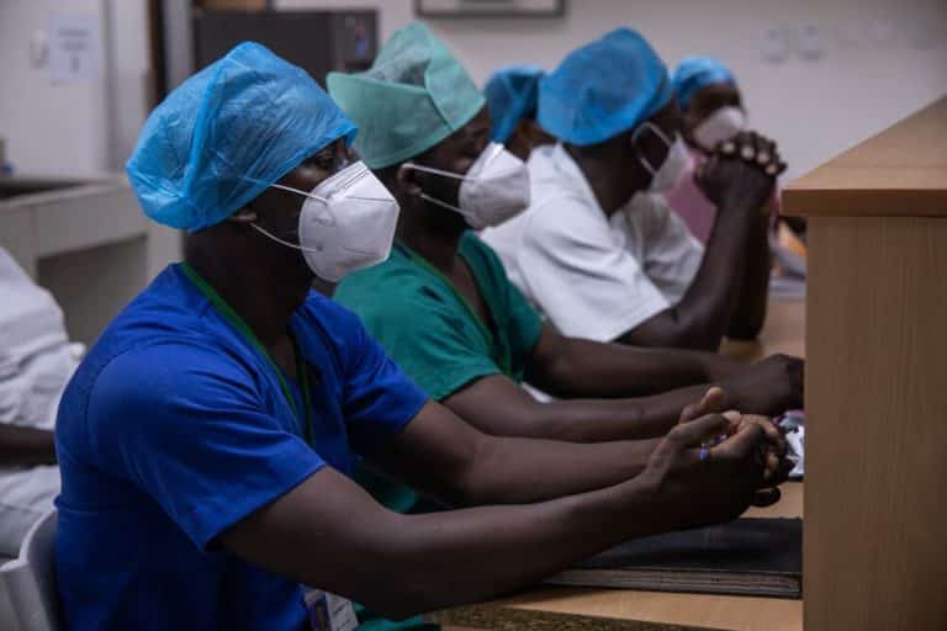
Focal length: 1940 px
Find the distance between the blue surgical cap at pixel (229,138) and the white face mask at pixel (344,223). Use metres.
0.17 m

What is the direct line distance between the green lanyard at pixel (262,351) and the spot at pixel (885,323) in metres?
0.71 m

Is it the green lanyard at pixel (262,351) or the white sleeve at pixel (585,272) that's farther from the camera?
the white sleeve

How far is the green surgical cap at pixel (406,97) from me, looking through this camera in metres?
2.76 m

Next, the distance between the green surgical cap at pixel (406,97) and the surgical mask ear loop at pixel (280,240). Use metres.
0.59 m

